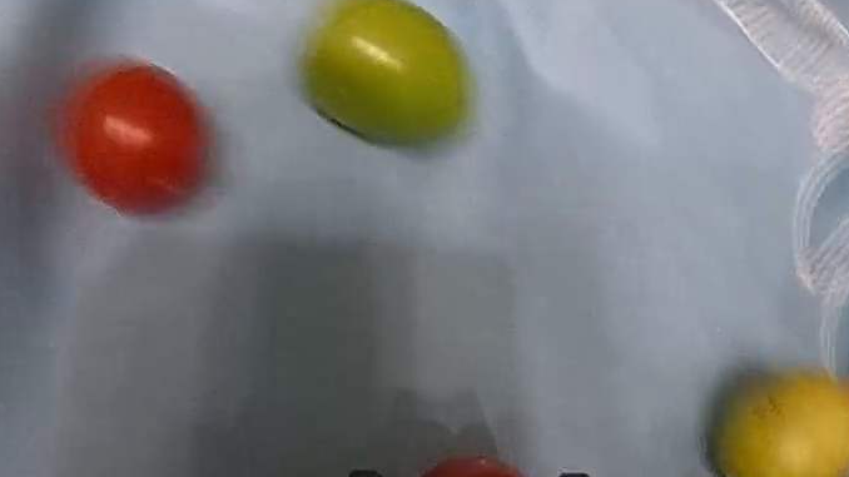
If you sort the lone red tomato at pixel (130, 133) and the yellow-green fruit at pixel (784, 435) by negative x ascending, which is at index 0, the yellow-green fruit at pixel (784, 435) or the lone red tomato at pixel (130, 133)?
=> The yellow-green fruit
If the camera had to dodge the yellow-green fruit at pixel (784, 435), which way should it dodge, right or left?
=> Left
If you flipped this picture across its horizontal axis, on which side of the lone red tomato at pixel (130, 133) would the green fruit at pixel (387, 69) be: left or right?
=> Right
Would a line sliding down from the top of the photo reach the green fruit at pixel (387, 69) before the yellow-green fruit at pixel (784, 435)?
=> Yes
